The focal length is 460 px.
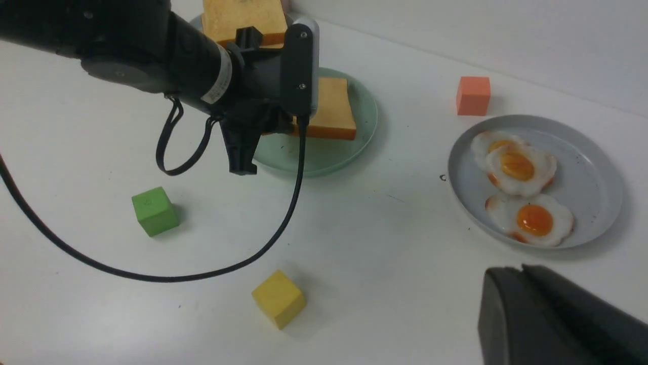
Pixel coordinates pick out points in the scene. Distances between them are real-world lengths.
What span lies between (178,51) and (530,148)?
1.378 feet

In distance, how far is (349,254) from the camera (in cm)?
49.6

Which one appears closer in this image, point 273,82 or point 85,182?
point 273,82

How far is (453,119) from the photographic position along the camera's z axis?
60.4cm

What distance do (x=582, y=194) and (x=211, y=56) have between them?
0.425 m

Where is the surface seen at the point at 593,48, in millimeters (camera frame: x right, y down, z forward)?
(311, -170, 552)

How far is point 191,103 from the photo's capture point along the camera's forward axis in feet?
1.271

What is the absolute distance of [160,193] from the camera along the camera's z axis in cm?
51.1

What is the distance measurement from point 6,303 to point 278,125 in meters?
0.342

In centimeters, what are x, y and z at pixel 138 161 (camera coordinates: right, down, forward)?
(-24.8, -3.7, 58.6)

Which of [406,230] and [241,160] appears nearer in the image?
[241,160]

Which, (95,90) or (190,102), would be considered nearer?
(190,102)

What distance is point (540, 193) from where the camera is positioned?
52.4 cm

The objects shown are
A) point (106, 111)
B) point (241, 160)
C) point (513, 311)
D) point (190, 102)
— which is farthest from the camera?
point (106, 111)

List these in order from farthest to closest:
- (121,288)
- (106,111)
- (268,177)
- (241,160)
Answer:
1. (106,111)
2. (268,177)
3. (121,288)
4. (241,160)

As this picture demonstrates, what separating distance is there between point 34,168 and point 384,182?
44.5 centimetres

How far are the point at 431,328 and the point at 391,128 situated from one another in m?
0.264

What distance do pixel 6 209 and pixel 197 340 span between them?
0.306m

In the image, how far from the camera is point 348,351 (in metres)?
0.437

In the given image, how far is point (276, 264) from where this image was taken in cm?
49.4

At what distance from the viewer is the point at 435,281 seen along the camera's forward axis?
47.4cm

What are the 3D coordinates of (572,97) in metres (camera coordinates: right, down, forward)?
(0.319, -0.125, 0.617)

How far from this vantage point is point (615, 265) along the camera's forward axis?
18.69 inches
